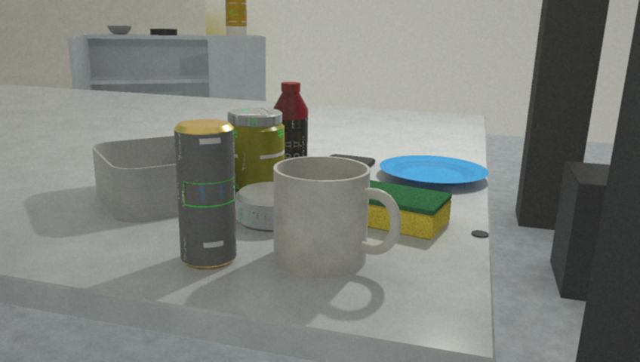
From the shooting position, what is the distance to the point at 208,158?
0.485 metres

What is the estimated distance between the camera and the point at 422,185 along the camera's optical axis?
0.796 m

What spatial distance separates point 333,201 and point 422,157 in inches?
17.59

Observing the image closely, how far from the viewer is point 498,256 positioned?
2.402 meters

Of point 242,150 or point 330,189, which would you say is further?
point 242,150

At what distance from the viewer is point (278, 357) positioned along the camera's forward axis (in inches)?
65.04

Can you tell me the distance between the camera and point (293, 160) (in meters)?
0.555

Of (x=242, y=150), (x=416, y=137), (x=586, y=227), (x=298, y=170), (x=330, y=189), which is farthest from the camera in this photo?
(x=586, y=227)

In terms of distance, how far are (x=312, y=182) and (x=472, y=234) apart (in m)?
0.228

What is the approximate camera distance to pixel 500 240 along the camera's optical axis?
2568 mm

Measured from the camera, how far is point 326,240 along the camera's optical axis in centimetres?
49.6

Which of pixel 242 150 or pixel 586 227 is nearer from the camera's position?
pixel 242 150

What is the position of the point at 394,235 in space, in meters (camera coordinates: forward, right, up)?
(0.497, 0.066, -0.049)

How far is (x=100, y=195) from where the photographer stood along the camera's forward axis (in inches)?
27.65

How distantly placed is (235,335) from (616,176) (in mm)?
1150

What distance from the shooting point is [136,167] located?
2.517 feet

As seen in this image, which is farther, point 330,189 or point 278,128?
point 278,128

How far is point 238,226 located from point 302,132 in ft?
0.885

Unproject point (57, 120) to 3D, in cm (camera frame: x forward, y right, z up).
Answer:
(121.4, -57.3, 13.3)

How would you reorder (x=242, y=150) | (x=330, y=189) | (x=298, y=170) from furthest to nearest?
(x=242, y=150)
(x=298, y=170)
(x=330, y=189)

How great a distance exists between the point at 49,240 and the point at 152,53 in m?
1.945

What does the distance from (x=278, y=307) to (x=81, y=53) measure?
1.886 m

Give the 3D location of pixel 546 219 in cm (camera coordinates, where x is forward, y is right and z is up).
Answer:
(271.1, 110.2, -19.0)
